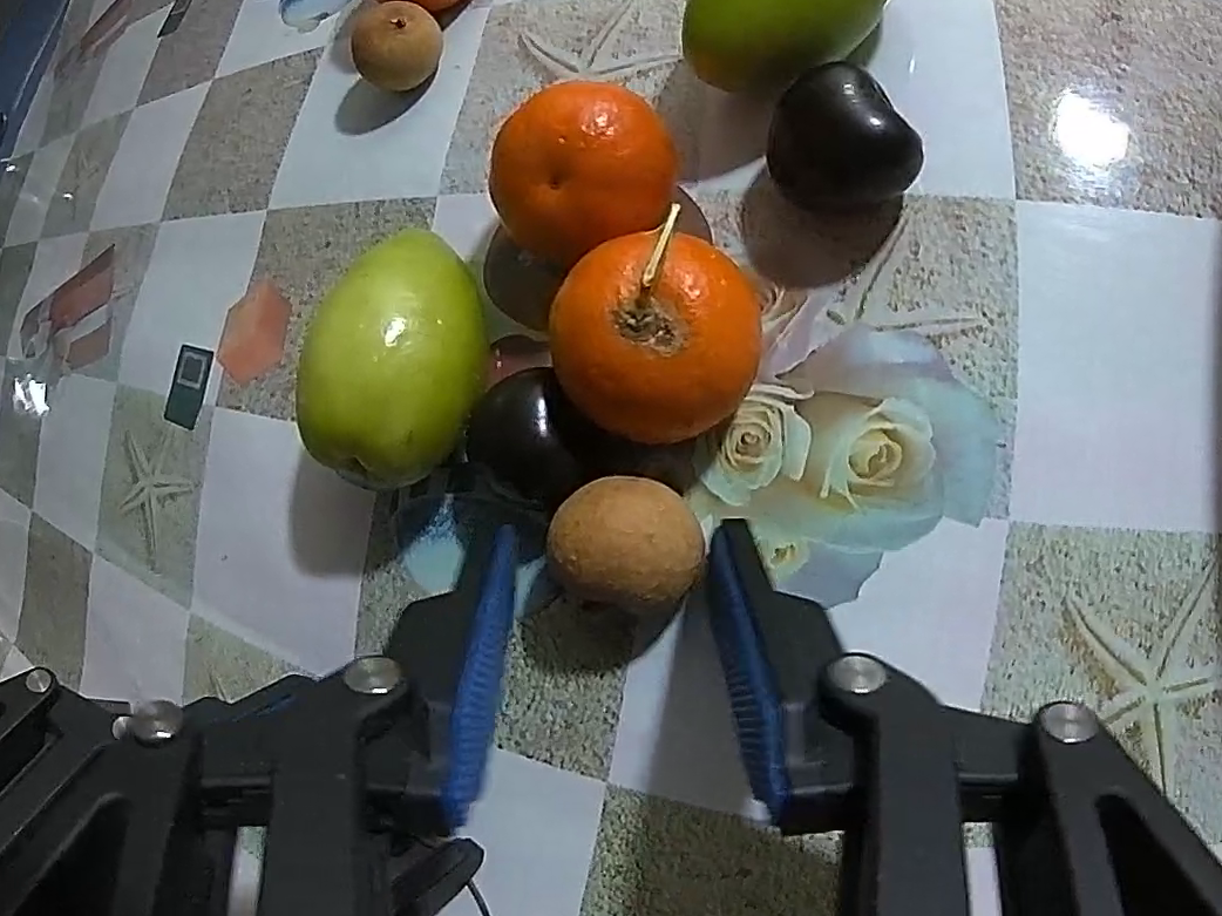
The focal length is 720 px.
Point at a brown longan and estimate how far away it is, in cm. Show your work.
Location: (624, 542)
Endpoints: (609, 605), (644, 478)
Size in pixels = sqrt((644 - 609)**2 + (605 - 478)**2) = 132 px
Physical size ~ 2.3 cm
Depth = focal length * physical size / size in pixels = 720 * 2.3 / 132 = 12.5 cm
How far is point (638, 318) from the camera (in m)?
0.11
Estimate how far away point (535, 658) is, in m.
0.14
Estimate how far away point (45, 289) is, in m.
0.26
